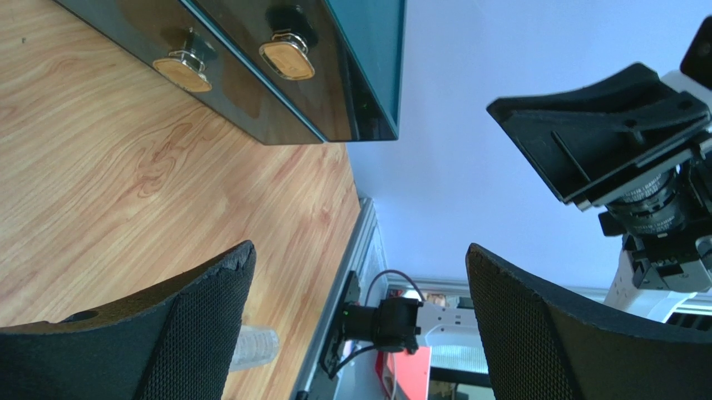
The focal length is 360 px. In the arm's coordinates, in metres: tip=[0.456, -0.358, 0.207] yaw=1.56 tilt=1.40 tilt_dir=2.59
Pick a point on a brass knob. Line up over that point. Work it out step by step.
Brass knob: at (282, 51)
Spot straight below the gripper: (50, 246)
Error right in the picture ~ 0.033 m
Error up in the picture ~ 0.117 m
Picture right, in the arm's axes = (cos(yaw), sin(yaw)) = (cos(1.56), sin(1.56)) = (0.011, 1.000)
Picture up, in the arm's axes = (-sin(yaw), cos(yaw)) = (-1.000, 0.011)
Move = error right * picture right + error up * picture up = 0.033 * (0.011, 1.000) + 0.117 * (-1.000, 0.011) = (-0.117, 0.034) m
Target = tip + move = (0.456, -0.358) + (-0.117, 0.034) = (0.339, -0.324) m
Length of the move = sqrt((-0.117)**2 + 0.034**2) = 0.122 m
Lined up before moving (within 0.02 m)? 0.122 >= 0.02, so no
